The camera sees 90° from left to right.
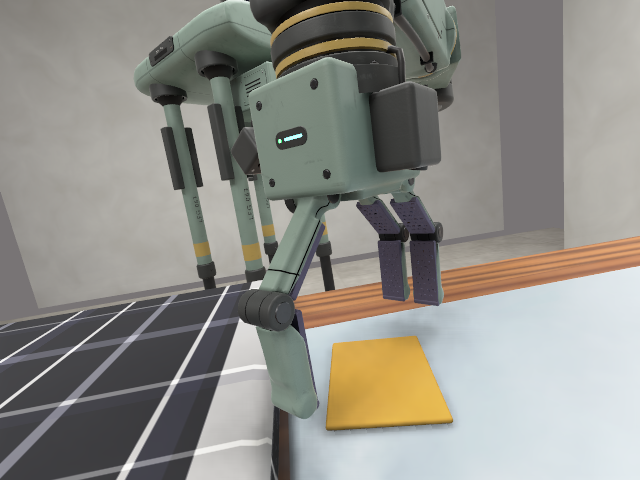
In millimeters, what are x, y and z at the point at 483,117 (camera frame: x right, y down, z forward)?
(1801, -1349, 3525)

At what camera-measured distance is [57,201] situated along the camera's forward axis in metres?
3.193

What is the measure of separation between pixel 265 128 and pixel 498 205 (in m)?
4.152

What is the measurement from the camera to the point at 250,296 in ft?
0.431

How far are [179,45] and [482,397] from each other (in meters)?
0.842

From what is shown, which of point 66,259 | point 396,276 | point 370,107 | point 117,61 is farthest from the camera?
point 66,259

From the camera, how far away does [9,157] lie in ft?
10.112

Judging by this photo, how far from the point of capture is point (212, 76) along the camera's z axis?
2.365 feet

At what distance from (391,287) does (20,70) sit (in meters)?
4.251

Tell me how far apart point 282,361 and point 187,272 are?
11.881 feet

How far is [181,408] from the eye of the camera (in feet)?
0.541

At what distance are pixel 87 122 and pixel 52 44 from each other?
722 millimetres

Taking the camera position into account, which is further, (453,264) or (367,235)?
(367,235)

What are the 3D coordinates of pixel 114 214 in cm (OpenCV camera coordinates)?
(-210.2, -26.1, 327.3)

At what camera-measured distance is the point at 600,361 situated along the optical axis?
0.574 ft

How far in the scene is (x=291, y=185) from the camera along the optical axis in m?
0.150

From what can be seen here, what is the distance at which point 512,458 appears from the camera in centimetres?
12.7

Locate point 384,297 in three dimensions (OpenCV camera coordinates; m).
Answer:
(0.051, 0.046, 0.254)

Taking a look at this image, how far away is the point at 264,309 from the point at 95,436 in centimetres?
11.4

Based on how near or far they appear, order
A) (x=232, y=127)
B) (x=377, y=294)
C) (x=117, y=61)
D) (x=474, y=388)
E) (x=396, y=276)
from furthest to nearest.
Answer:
(x=117, y=61), (x=232, y=127), (x=377, y=294), (x=396, y=276), (x=474, y=388)

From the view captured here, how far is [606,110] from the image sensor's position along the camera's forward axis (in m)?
2.108

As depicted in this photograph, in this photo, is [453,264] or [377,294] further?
[453,264]
